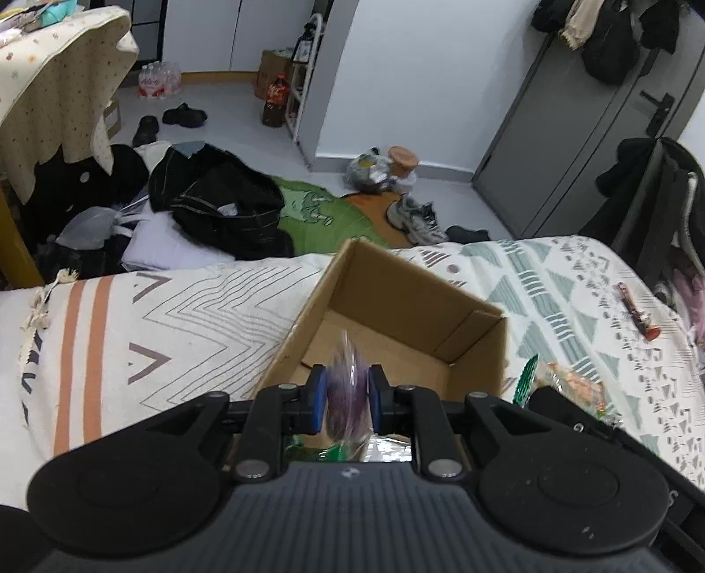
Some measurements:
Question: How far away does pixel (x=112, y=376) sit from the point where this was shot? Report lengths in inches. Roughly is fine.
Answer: 9 in

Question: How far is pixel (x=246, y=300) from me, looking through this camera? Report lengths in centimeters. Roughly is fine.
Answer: 30 cm

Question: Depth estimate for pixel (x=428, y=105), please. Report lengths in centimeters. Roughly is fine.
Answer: 120 cm

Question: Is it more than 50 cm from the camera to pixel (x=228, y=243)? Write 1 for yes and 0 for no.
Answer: 1

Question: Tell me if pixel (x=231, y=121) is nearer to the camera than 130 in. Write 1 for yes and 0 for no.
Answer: 1

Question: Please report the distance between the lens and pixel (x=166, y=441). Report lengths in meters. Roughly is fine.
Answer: 0.06 m

